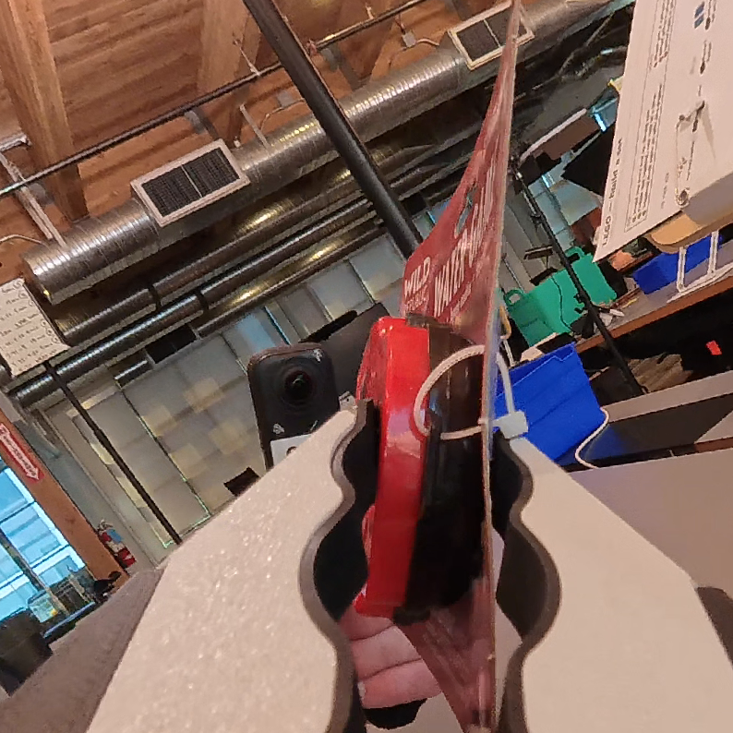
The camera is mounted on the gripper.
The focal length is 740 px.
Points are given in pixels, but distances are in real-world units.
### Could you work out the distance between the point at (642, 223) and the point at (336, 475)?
Approximately 536mm

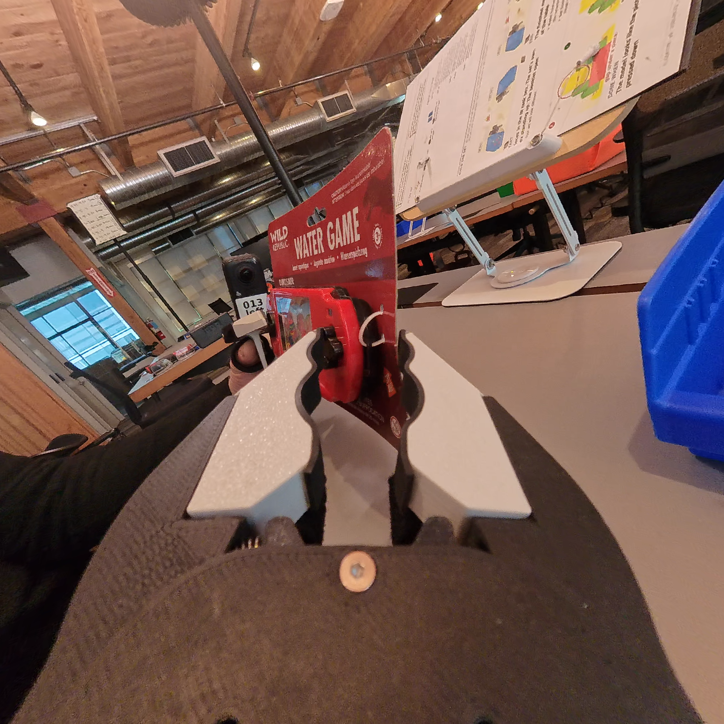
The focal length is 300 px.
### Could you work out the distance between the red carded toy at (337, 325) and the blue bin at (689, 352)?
Approximately 194mm

